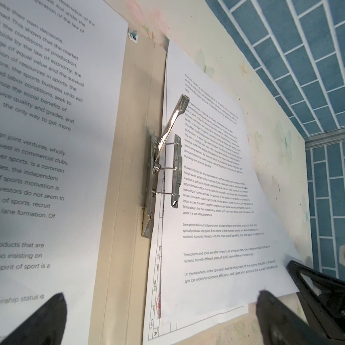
(1) How far left or right should I steer the arm to line up with the raised clip near column 168, row 167? Measure in mm. Leave out the unit. Count right as positive.
Solution: 10
(2) Tell me whether the jaws would still fall short of the raised clip near column 168, row 167 once pushed 64 mm along their axis. Write 1 for yes and 0 for no.
Solution: 1
